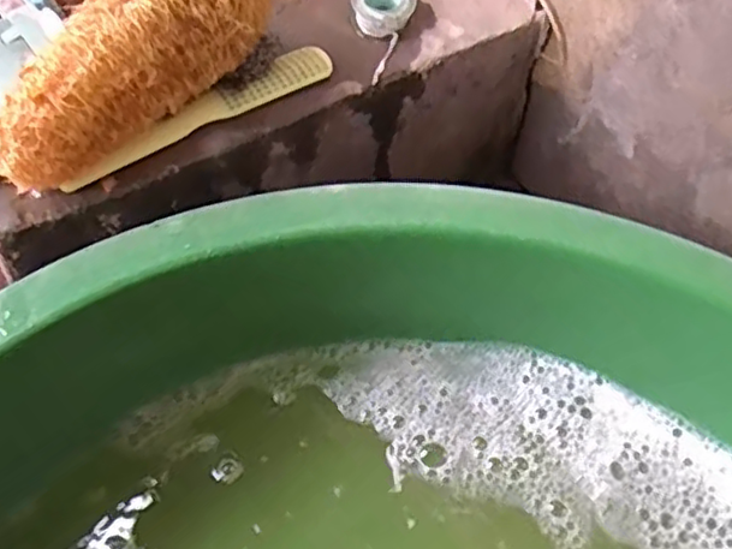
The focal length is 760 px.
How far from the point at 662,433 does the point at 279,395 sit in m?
0.258

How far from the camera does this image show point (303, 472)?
1.663 ft

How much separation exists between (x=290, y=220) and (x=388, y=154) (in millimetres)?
171

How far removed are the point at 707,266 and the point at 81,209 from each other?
391 mm

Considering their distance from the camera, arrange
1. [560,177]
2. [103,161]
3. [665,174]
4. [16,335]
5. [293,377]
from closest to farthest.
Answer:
[16,335] → [103,161] → [293,377] → [665,174] → [560,177]

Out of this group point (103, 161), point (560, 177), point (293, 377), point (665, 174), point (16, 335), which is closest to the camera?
point (16, 335)

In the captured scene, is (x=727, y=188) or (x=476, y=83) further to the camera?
(x=476, y=83)

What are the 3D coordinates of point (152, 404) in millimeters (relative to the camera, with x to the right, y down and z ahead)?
(-149, 90, 525)

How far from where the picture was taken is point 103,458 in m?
0.508

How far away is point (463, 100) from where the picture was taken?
0.624m

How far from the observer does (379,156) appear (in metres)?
0.613

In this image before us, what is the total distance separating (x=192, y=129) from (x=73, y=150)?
87 millimetres

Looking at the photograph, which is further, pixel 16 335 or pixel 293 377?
pixel 293 377

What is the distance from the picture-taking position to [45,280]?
0.442 meters

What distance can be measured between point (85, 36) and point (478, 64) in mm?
309

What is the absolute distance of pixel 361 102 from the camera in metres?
0.551

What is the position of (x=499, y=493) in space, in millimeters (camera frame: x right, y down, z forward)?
(85, 139, 502)

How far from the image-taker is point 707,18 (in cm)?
50.4

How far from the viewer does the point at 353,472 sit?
0.506m

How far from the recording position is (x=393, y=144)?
0.613m

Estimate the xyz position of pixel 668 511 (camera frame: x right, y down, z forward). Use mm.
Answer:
(189, 147, 499)

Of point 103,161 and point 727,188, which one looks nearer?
point 103,161

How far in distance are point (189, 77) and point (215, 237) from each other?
10.4 centimetres
